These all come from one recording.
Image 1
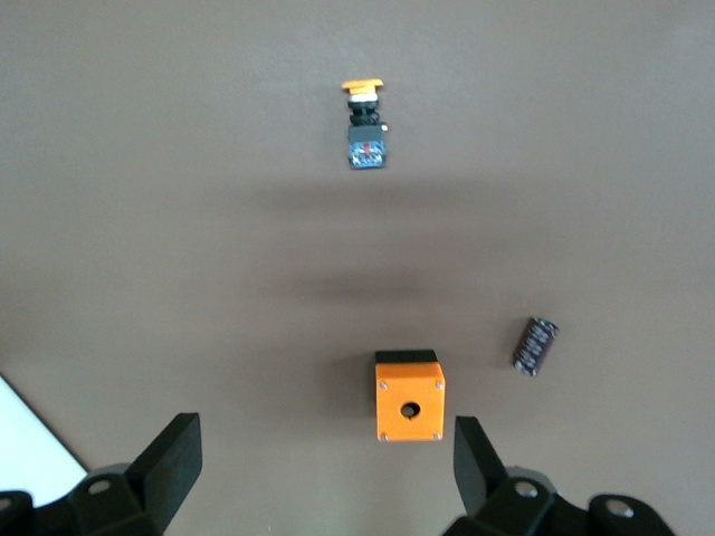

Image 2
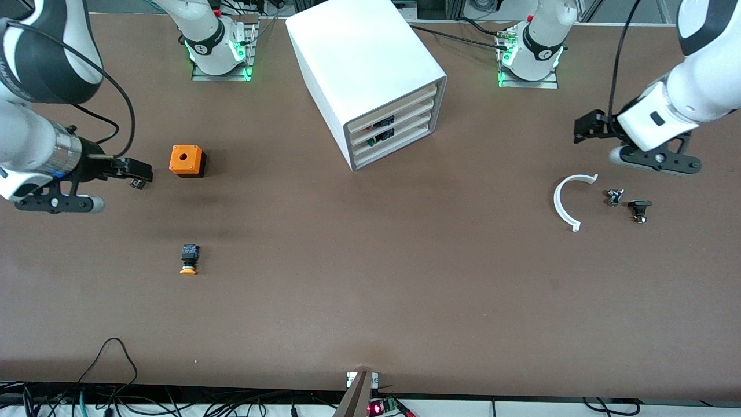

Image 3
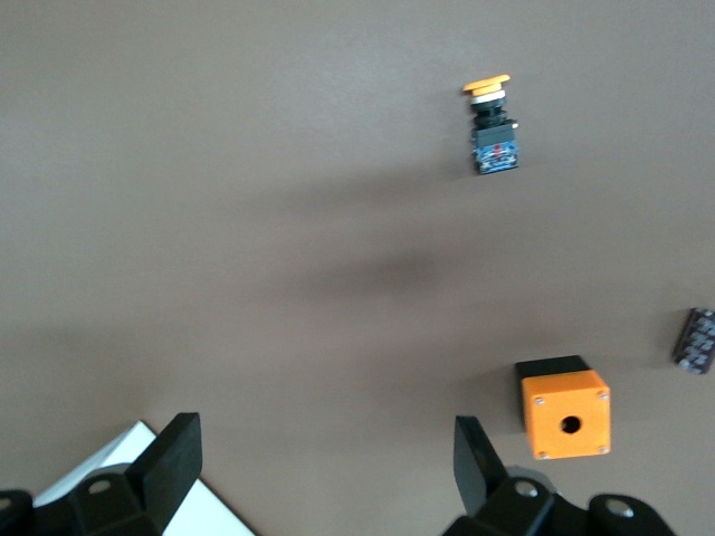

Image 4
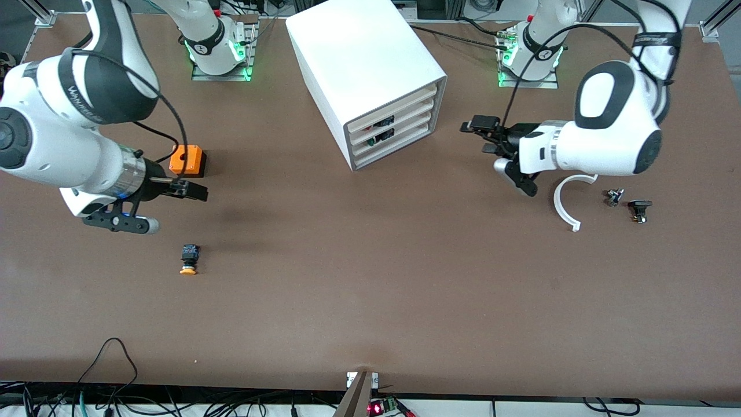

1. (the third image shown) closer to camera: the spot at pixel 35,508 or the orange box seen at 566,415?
The spot at pixel 35,508
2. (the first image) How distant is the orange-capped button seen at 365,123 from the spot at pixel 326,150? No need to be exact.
Roughly 5 cm
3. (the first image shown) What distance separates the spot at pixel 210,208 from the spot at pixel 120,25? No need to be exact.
Roughly 19 cm
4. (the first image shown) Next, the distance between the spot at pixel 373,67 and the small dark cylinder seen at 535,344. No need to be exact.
Roughly 34 cm
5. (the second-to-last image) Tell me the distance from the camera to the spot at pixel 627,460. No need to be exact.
Roughly 50 cm
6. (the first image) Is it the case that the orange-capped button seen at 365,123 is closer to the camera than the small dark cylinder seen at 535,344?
Yep
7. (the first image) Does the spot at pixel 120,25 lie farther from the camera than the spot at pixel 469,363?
Nope
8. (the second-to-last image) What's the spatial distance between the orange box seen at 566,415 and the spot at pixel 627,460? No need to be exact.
Roughly 16 cm
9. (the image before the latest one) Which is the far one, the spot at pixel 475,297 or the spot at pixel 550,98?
The spot at pixel 475,297
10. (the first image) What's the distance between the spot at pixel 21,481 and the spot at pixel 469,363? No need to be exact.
Roughly 53 cm
